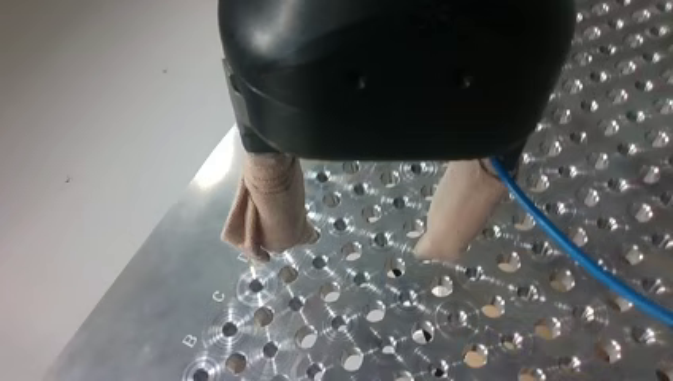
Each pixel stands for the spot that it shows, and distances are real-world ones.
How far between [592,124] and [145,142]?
3.790 feet

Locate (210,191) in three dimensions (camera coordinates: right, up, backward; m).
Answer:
(-0.064, 0.007, -0.233)

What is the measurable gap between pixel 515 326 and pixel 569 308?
0.021 m

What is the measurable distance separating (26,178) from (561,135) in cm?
132.1

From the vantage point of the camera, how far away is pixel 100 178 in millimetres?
1159

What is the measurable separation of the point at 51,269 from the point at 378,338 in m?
1.079

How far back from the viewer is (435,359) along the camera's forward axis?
0.174 metres

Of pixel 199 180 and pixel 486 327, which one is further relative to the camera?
pixel 199 180

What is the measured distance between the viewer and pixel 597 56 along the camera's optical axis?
240mm

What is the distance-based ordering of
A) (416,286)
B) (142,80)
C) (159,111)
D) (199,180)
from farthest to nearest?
(142,80) → (159,111) → (199,180) → (416,286)

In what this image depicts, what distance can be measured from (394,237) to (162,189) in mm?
1003

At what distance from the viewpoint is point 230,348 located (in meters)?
0.189

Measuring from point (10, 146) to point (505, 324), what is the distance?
1.455m

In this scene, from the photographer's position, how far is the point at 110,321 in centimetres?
20.4

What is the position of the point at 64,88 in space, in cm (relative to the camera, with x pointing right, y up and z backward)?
(-78.7, 33.3, -137.2)

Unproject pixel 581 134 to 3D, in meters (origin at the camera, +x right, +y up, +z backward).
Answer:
(0.107, 0.032, -0.217)

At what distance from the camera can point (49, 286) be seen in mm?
1025

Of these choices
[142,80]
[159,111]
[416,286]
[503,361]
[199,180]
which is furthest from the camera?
[142,80]

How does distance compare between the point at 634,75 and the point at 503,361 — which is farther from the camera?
the point at 634,75

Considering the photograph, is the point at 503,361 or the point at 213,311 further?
the point at 213,311

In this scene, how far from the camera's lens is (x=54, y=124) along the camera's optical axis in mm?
1292

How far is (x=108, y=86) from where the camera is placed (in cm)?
134.1

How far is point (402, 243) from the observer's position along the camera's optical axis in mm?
202
